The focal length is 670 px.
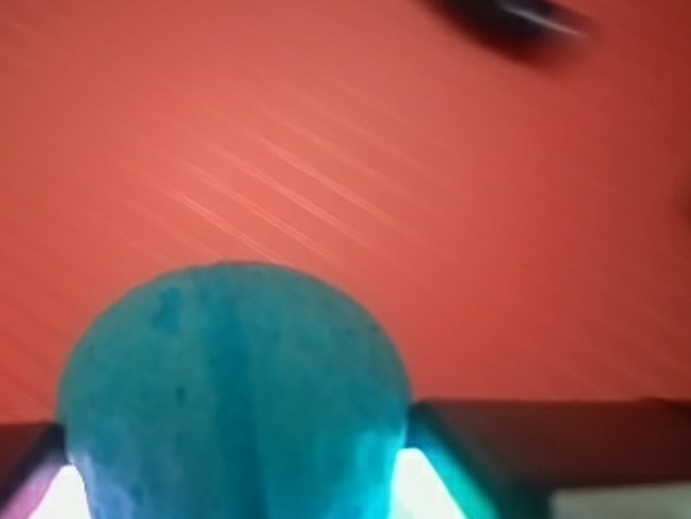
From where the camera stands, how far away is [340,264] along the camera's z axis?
6.98 inches

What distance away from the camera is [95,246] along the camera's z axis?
0.170 m

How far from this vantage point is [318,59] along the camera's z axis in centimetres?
18.1

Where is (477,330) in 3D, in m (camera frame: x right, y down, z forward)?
(0.034, 0.018, 0.180)

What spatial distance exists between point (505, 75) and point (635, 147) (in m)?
0.039

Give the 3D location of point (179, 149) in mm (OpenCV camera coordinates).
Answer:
(-44, -29, 174)

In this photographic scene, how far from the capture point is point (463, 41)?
0.185 m

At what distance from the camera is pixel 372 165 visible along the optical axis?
0.180 metres

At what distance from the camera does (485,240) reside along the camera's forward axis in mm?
182

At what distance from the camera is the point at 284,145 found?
0.178 metres

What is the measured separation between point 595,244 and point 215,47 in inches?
4.48

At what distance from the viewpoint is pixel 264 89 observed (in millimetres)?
178

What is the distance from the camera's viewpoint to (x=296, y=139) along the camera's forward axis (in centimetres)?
17.8

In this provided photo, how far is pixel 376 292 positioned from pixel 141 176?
0.229 ft

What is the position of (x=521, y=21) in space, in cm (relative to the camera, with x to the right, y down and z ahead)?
(4.5, -6.1, 17.5)

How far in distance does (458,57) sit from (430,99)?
1.4 cm

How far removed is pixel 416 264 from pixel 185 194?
64mm

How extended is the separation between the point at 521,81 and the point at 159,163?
100mm
